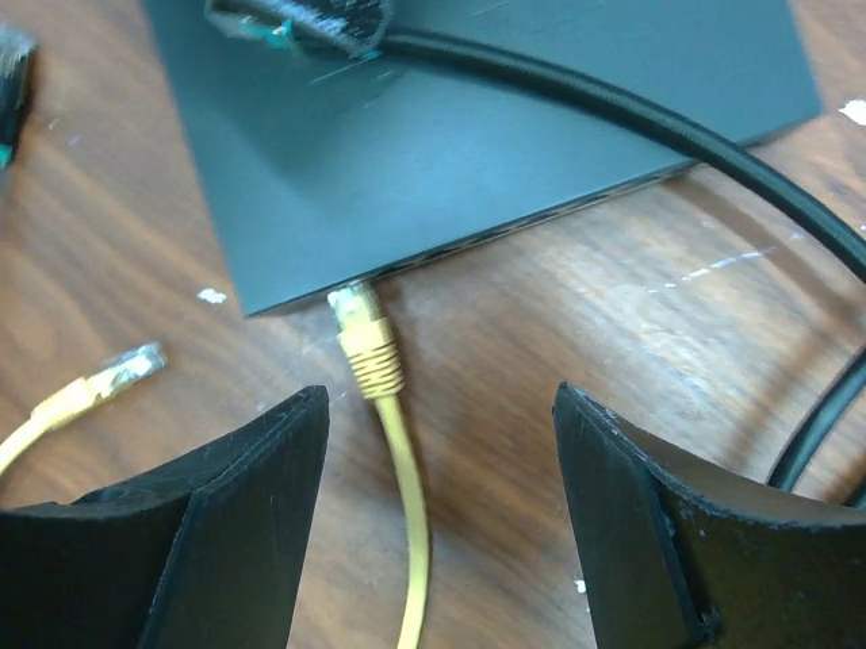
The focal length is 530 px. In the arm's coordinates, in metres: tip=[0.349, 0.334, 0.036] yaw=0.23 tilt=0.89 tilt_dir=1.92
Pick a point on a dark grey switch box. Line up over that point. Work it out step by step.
Dark grey switch box: pixel (344, 169)
Where the gripper would land: (447, 389)
Error right in the picture ≈ -0.025 m
Error up in the picture ≈ 0.061 m
Picture right, in the arm's axes = (cos(yaw), sin(yaw)) = (cos(0.23), sin(0.23)) = (0.974, 0.228)
Picture up, in the arm's axes = (-sin(yaw), cos(yaw)) = (-0.228, 0.974)
Move = error right × picture right + error up × picture up = -0.025 × (0.974, 0.228) + 0.061 × (-0.228, 0.974) = (-0.038, 0.054) m
Target = tip + move = (0.349, 0.334) + (-0.038, 0.054) = (0.311, 0.388) m
Length of the move = √((-0.038)² + 0.054²) = 0.066 m
Lined up before moving (within 0.02 m)? 0.066 ≥ 0.02, so no
